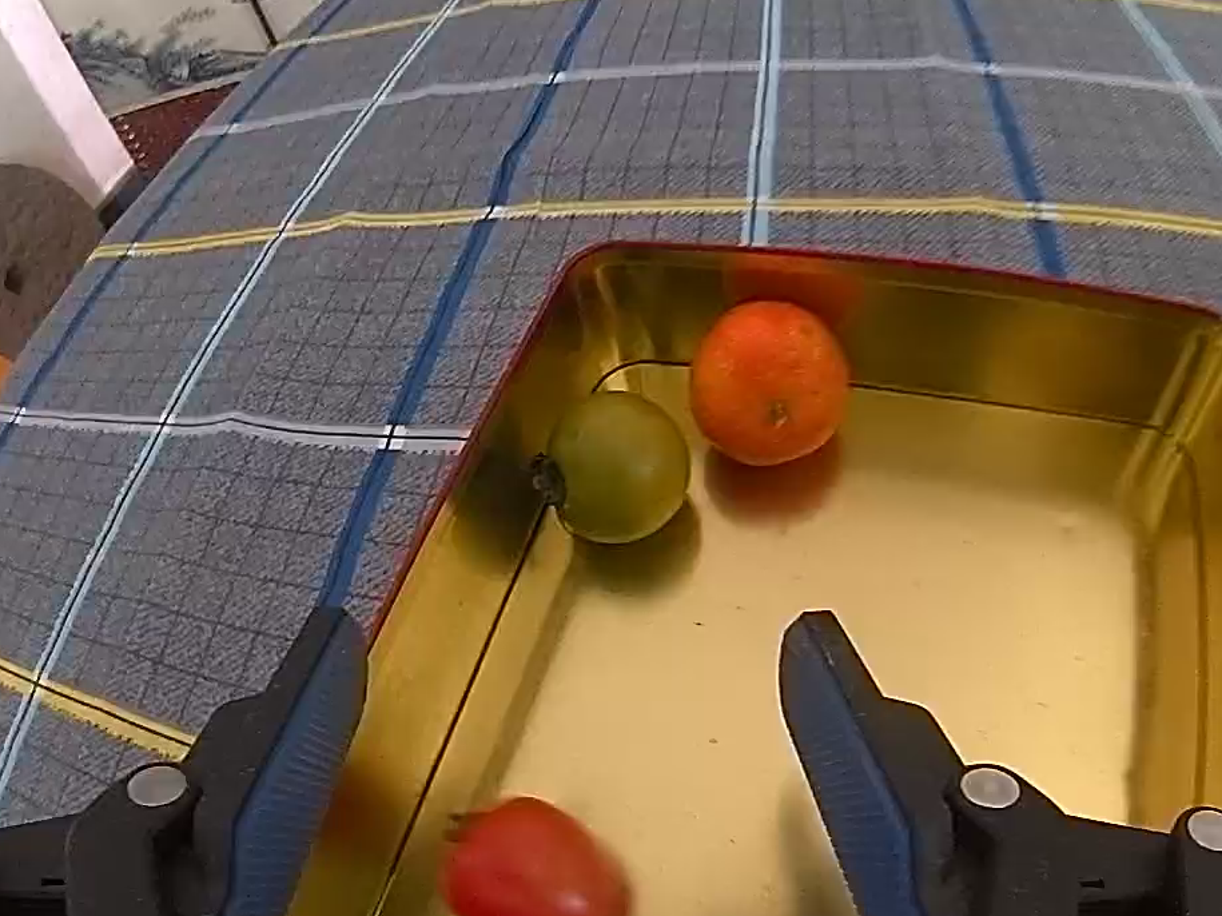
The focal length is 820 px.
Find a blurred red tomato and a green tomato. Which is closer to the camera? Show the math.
Blurred red tomato: at (536, 875), depth ≈ 13.5 cm
Green tomato: at (623, 468), depth ≈ 18.6 cm
Depths: 13.5 < 18.6
Answer: blurred red tomato
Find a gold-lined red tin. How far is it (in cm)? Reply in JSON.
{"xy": [1221, 681], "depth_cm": 12.8}
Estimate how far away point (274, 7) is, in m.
1.180
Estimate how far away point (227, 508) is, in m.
0.247
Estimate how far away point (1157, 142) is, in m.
0.261
